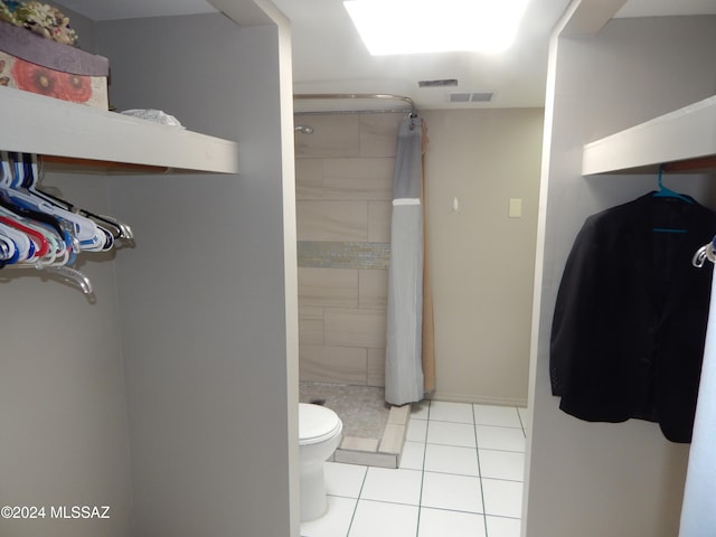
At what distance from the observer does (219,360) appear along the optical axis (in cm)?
159

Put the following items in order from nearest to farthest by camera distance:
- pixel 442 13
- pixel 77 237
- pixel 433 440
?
1. pixel 77 237
2. pixel 442 13
3. pixel 433 440

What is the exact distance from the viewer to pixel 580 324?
142cm

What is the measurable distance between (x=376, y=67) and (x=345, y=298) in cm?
167

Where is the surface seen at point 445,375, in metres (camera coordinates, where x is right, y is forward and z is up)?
(0.63, 3.29, -0.76)

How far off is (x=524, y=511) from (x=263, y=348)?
1133 millimetres

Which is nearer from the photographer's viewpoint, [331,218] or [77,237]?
[77,237]

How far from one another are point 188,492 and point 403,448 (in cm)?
140

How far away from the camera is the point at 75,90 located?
0.97 m

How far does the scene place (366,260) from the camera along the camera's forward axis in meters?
3.20

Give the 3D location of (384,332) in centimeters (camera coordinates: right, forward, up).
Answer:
(19, 325, -45)

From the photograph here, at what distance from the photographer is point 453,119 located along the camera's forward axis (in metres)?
2.99

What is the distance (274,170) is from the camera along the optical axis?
1.44 meters

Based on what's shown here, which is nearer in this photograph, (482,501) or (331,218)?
(482,501)

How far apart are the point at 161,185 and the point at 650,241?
60.8 inches

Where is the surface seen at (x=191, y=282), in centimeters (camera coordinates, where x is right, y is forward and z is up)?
(-56, 156, -5)

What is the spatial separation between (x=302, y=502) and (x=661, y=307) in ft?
5.68

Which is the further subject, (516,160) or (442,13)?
(516,160)

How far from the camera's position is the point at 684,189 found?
1455mm

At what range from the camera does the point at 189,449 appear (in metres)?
1.67

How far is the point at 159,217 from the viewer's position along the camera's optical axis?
1.55 meters

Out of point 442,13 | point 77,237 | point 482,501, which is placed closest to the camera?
point 77,237

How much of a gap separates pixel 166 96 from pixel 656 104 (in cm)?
155
